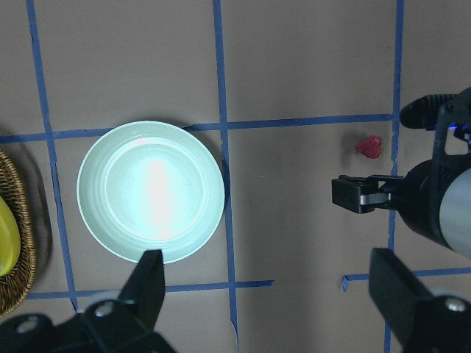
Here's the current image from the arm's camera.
- Tool frame: the strawberry at (370, 146)'s up/down offset from the tool axis in mm? Write numbers in words.
- Up: fourteen millimetres.
- Is the strawberry at (370, 146) on the left or right of the gripper as seen in the photo?
- Right.
- Which direction and how far sideways to align the fingertips with the plate at (151, 187) in mm? Write numbers in words.
- Left: one hundred forty-four millimetres.
- What's the remaining forward stroke to the strawberry at (370, 146) in mm? Write numbers in words.
- Three hundred five millimetres.
